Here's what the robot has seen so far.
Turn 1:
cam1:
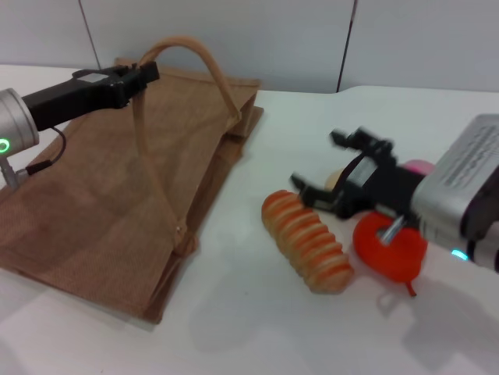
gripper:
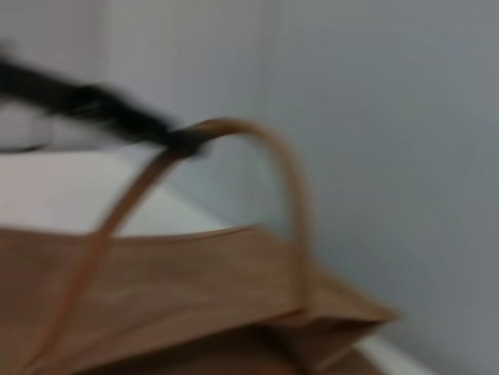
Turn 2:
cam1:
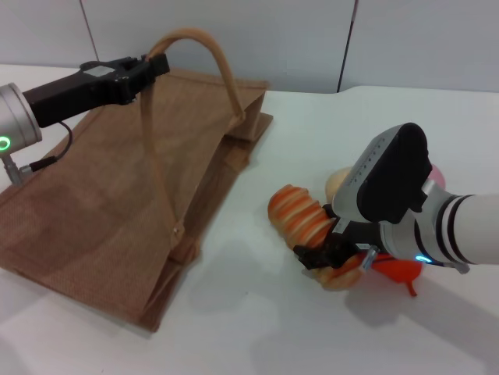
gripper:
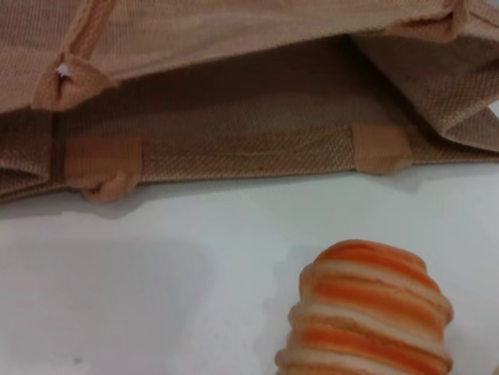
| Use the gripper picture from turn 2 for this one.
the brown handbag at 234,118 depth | 265 mm. |
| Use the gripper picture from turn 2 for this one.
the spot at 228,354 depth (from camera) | 195 mm. |
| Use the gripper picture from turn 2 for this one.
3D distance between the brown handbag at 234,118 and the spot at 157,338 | 126 mm. |
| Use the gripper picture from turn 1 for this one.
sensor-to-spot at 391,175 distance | 422 mm. |
